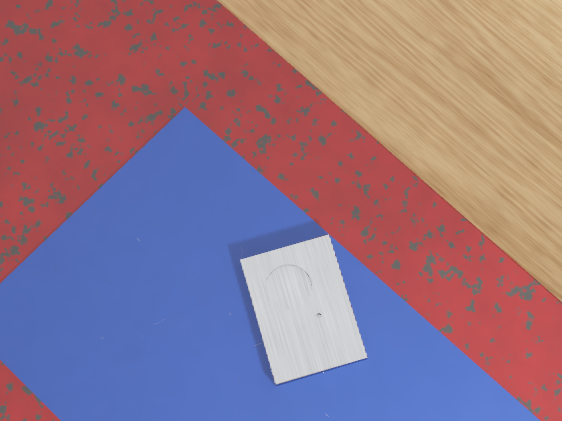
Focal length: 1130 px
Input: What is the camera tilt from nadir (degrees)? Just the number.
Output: 18
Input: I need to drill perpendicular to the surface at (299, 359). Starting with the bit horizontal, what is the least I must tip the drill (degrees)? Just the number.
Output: 90
